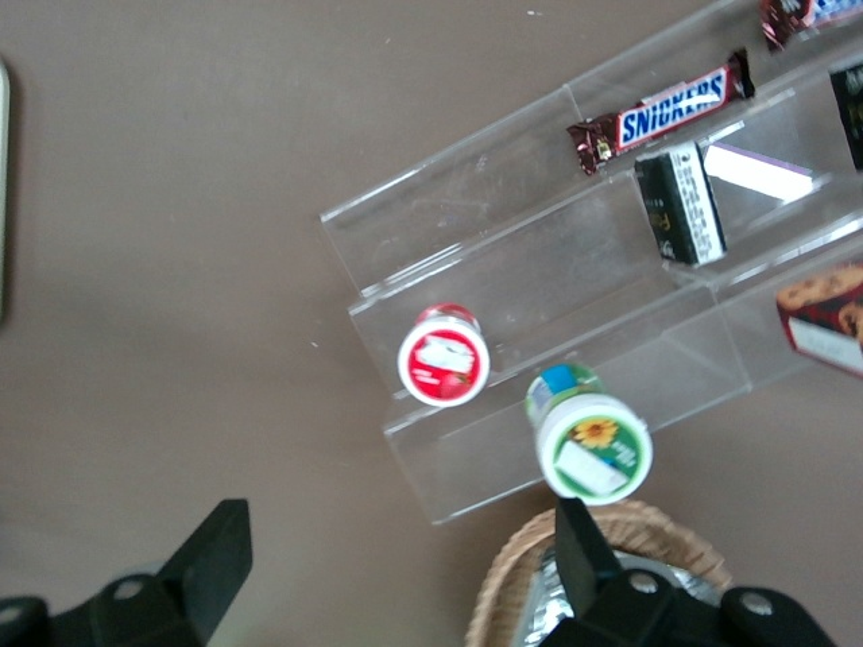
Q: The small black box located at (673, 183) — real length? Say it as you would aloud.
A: Seven centimetres.
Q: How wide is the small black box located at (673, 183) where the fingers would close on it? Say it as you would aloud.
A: Four centimetres.
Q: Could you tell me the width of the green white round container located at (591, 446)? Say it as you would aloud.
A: Five centimetres.
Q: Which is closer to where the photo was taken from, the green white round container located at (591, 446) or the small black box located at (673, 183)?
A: The green white round container.
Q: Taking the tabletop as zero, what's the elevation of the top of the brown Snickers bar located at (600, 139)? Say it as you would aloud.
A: Five centimetres.
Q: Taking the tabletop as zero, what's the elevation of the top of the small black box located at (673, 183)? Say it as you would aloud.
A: Fourteen centimetres.
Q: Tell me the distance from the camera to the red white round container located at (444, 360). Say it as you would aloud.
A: Thirty-one centimetres.
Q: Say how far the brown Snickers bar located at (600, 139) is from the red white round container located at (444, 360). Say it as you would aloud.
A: Twenty-three centimetres.
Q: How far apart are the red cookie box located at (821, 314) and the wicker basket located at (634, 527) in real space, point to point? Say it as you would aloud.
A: Twenty-nine centimetres.
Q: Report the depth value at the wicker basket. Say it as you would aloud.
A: Forty-nine centimetres.
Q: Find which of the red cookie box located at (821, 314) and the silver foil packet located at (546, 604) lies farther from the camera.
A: The silver foil packet.
